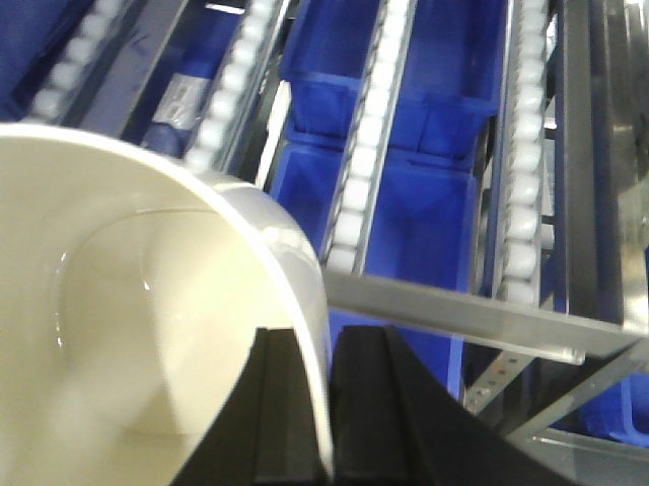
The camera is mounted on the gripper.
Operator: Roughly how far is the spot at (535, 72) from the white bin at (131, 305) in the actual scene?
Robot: 20.6 in.
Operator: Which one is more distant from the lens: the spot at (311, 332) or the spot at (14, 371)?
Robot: The spot at (14, 371).
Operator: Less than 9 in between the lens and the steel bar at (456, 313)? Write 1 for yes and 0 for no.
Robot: 0
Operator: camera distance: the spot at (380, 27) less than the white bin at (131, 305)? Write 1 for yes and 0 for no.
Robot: 0
